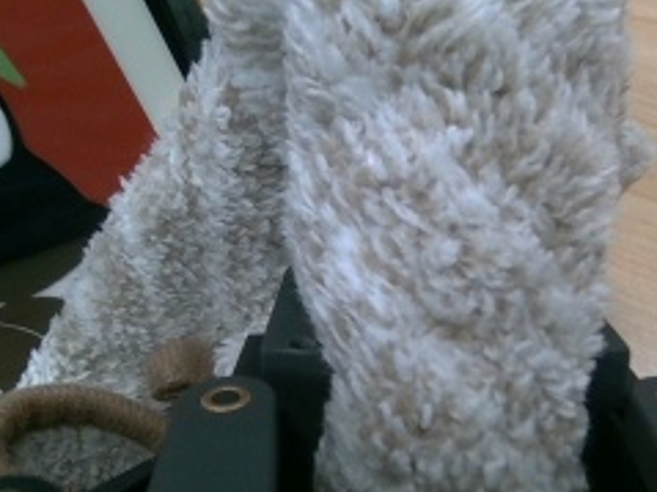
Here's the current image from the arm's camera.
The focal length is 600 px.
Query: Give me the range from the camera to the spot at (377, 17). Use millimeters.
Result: 72
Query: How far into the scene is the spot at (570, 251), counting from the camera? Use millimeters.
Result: 72
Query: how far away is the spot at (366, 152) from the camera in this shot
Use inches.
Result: 2.9
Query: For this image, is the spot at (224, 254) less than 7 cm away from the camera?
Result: No.
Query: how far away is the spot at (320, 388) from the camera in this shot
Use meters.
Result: 0.077
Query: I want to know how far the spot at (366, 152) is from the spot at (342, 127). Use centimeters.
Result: 0.5
